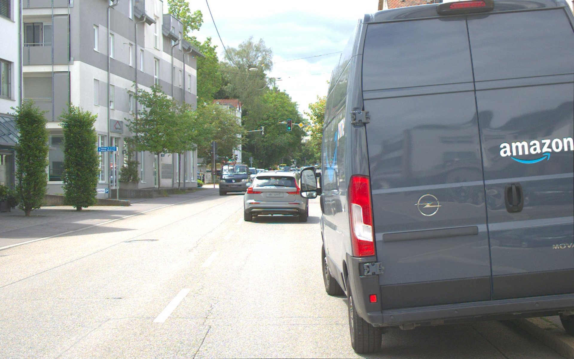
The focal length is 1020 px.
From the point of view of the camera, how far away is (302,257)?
724 inches

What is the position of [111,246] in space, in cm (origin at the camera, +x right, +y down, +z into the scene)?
(-364, 148, 2150)

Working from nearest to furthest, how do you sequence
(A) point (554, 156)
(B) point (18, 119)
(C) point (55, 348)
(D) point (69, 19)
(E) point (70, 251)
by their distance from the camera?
(A) point (554, 156)
(C) point (55, 348)
(E) point (70, 251)
(B) point (18, 119)
(D) point (69, 19)

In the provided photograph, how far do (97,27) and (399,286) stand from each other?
47669 millimetres

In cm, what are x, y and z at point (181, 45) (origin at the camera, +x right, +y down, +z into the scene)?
(-753, -932, 7408)

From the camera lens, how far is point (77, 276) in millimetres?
15452

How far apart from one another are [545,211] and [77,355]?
402cm

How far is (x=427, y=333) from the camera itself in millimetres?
7748

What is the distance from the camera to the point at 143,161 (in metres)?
57.2

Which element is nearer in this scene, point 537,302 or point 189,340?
point 537,302

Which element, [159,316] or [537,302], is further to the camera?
[159,316]

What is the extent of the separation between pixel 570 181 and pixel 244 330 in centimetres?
380

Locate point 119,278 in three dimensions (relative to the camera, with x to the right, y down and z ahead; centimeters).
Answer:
(-244, 151, 1507)

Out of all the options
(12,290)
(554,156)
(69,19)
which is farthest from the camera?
(69,19)

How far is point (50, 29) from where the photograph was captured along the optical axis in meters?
53.5

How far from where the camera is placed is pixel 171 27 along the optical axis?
70964 mm

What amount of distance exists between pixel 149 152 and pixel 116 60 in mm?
5608

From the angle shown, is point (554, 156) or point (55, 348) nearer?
point (554, 156)

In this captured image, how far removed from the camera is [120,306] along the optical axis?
38.7 feet

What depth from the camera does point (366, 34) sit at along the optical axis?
758 centimetres

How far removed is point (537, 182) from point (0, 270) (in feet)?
37.9

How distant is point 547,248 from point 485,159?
0.78 m

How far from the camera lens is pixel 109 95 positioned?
55.5m
